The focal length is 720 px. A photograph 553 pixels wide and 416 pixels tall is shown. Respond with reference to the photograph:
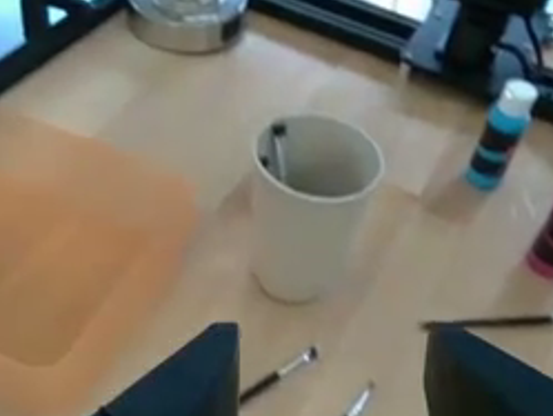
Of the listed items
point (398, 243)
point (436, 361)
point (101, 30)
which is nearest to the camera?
point (436, 361)

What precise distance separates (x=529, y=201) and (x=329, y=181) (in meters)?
0.239

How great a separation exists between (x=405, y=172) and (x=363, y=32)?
0.705 ft

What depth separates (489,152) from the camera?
0.638 meters

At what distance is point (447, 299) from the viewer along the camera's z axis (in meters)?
0.560

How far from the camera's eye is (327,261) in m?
0.499

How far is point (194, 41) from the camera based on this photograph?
29.34 inches

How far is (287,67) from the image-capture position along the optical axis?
0.760 meters

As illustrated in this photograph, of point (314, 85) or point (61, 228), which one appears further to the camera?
point (314, 85)

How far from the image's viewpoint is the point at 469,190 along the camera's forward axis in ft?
2.159

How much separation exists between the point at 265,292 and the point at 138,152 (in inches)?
7.24

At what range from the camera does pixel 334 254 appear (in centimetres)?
49.3

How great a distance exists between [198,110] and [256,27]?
0.562 ft

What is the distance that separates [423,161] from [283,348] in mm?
260

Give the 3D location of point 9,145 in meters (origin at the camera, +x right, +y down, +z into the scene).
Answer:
(-0.210, -0.049, 0.562)

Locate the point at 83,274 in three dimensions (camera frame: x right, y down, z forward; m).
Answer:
(-0.143, 0.049, 0.528)

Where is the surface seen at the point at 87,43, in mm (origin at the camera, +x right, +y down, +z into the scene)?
(-196, -169, 744)

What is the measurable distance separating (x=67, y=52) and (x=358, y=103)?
0.978ft

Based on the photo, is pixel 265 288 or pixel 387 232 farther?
pixel 387 232

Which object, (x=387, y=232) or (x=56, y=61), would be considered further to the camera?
(x=56, y=61)

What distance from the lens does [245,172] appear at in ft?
2.080

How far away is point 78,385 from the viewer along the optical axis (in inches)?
17.58

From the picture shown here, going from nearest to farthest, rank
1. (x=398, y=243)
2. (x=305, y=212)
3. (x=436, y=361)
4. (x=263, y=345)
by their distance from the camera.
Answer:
(x=436, y=361) < (x=305, y=212) < (x=263, y=345) < (x=398, y=243)
